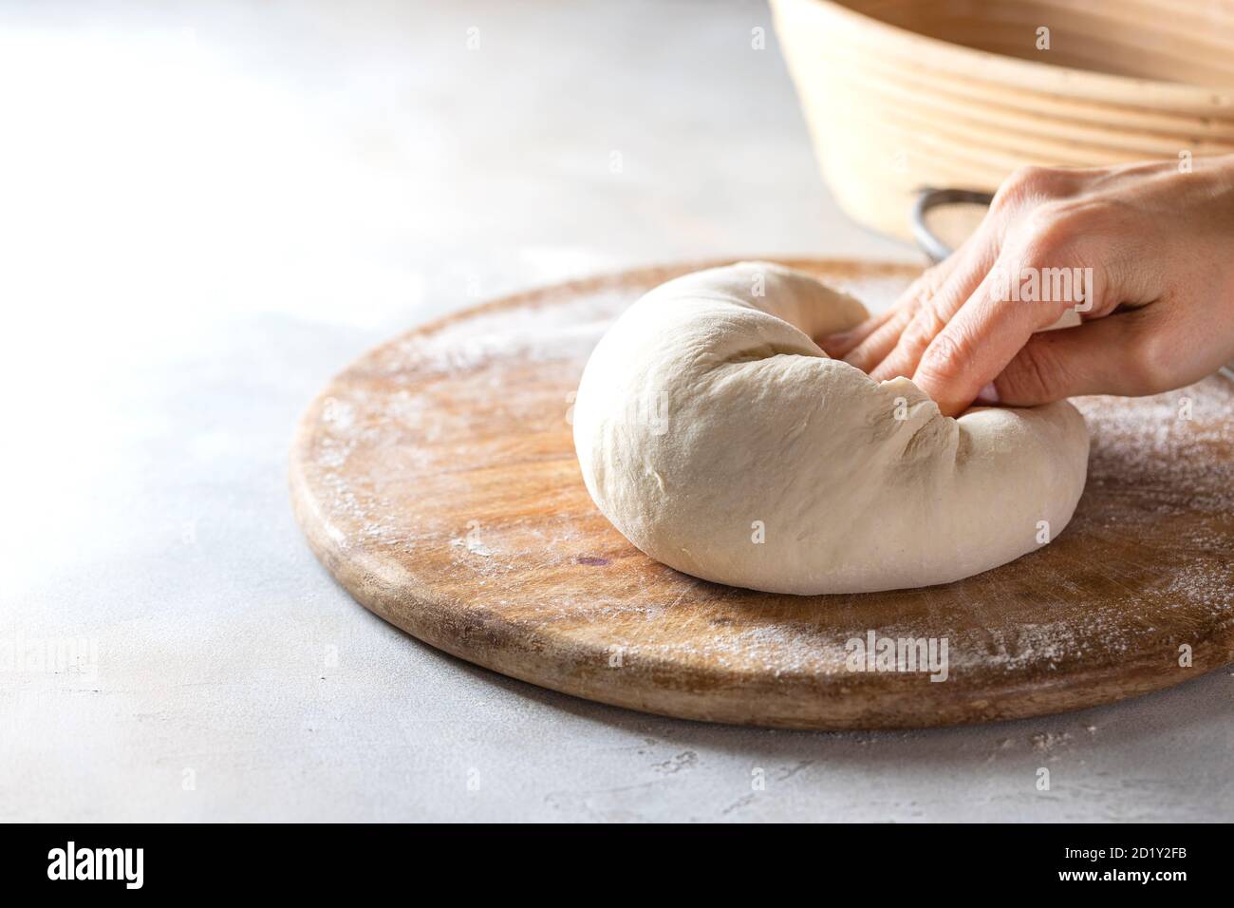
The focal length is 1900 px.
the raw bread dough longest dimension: 7.3 in
